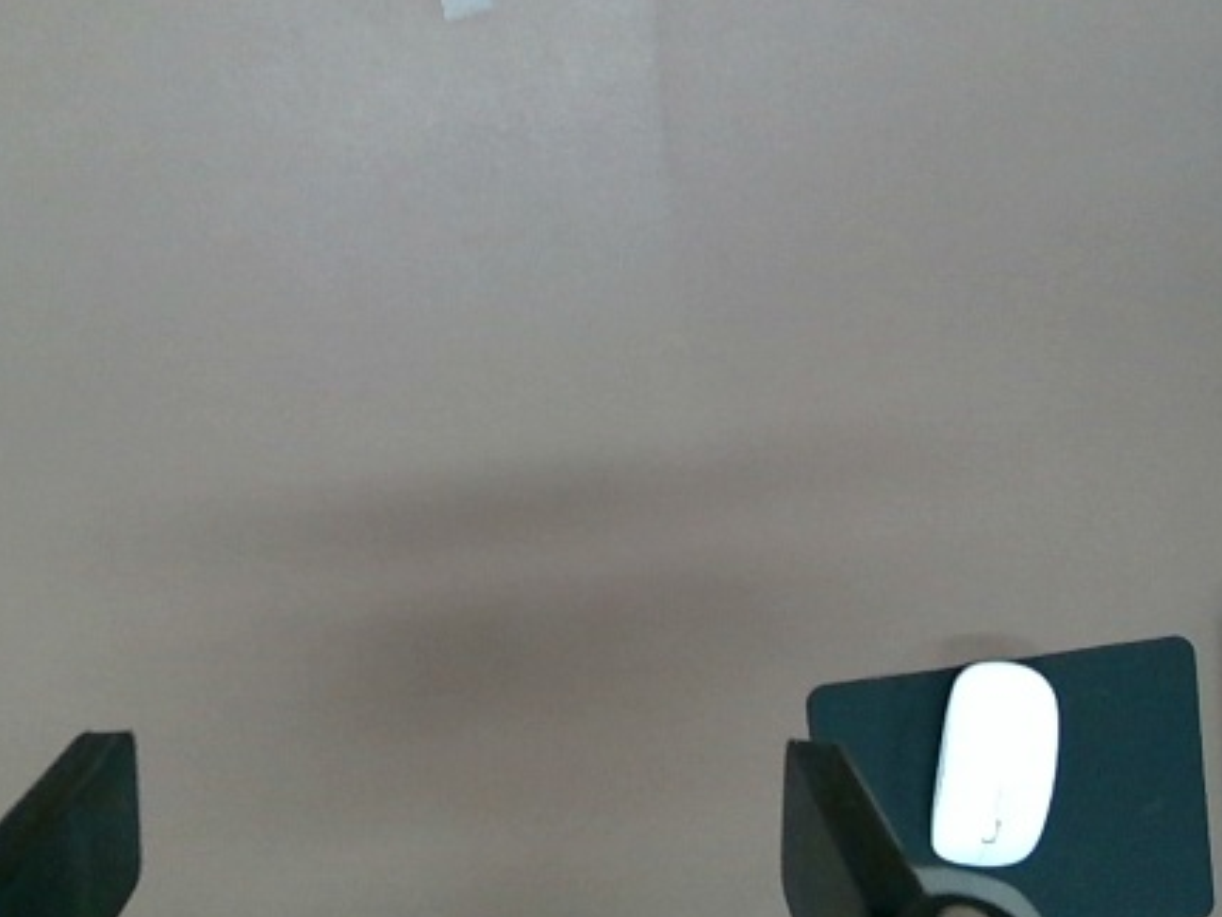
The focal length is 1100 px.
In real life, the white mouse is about 11.0 cm long.
